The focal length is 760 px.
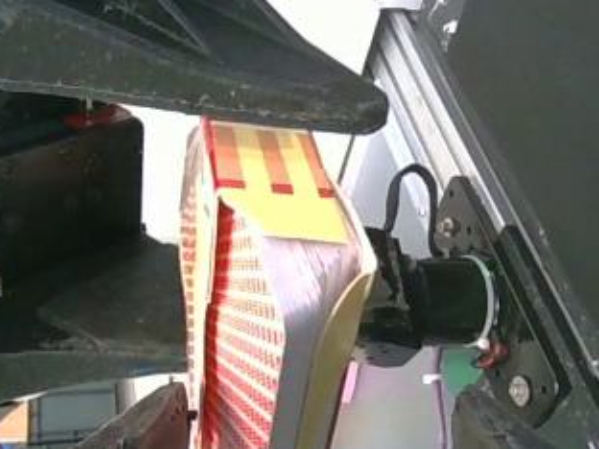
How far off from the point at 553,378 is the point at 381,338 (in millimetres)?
109

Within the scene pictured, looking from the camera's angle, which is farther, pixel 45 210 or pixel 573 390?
pixel 573 390

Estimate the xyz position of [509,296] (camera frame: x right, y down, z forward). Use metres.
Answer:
(0.142, 0.049, 0.500)

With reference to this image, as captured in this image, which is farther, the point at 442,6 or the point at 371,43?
the point at 371,43

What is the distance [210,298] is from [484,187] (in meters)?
0.431

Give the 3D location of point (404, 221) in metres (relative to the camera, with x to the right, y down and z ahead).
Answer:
(0.095, -0.002, 0.686)

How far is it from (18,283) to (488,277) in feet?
1.207

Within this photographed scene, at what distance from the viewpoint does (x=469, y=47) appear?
571 mm

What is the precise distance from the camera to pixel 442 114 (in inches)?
24.14

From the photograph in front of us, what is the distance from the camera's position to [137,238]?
22.8cm

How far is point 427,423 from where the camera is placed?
2.078 ft

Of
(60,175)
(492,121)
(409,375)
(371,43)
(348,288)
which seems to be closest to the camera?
(348,288)

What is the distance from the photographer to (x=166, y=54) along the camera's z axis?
0.152 metres

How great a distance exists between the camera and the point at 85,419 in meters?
2.408

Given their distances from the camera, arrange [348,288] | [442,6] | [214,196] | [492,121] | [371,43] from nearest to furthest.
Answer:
[348,288] < [214,196] < [492,121] < [442,6] < [371,43]

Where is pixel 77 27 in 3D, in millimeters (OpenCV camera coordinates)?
(-42, -37, 148)

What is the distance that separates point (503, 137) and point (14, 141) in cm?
39.5

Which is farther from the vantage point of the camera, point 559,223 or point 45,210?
point 559,223

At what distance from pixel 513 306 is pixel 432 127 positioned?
0.626 feet

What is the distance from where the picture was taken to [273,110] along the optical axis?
0.155m

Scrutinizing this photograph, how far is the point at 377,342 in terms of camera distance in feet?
1.542

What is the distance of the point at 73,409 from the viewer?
2.429 m

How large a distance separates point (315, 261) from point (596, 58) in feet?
1.201
